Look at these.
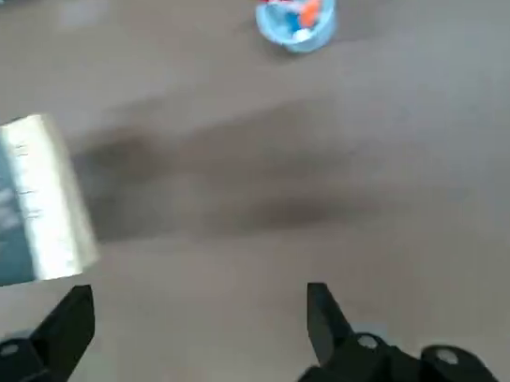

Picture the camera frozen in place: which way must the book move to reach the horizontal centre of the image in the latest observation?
right
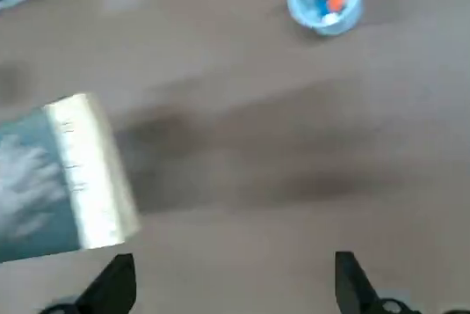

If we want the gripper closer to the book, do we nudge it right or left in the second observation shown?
left
